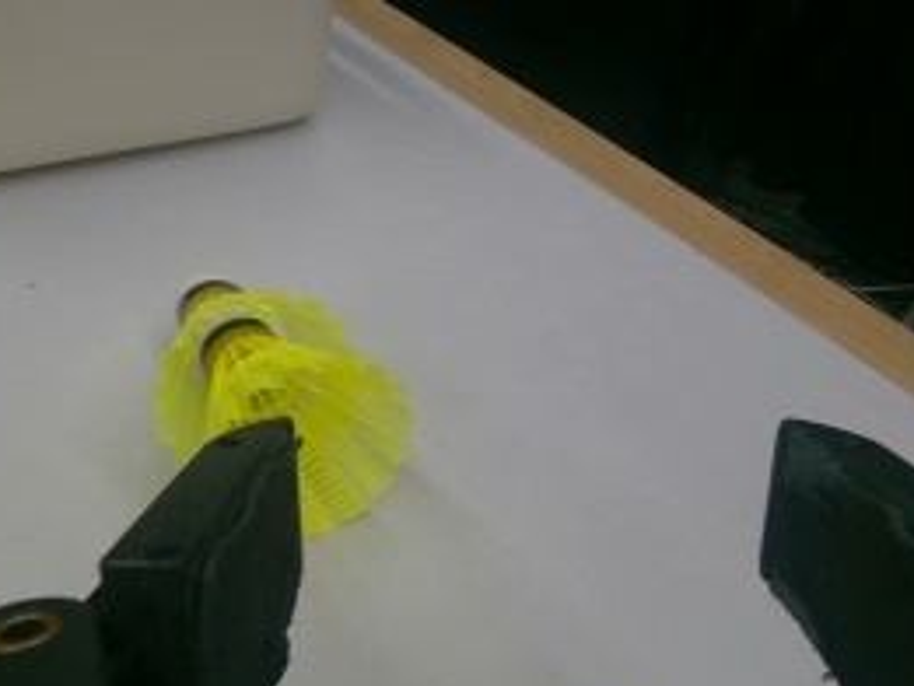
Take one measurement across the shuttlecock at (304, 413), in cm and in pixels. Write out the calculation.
Physical size ≈ 7.6 cm
Edge pixels: (177, 337), (396, 469)
Size in the image = √((396 − 177)² + (469 − 337)²) = 256 px
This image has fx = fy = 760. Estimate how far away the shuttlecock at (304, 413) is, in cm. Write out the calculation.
Distance from the camera = focal length × physical size / size in the image = 760 × 7.6 / 256 = 22.6 cm
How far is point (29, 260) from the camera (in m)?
0.295
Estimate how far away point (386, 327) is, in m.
0.314
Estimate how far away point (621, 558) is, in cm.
25.9
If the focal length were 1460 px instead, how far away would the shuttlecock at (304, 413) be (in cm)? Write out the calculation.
Distance from the camera = focal length × physical size / size in the image = 1460 × 7.6 / 256 = 43.3 cm
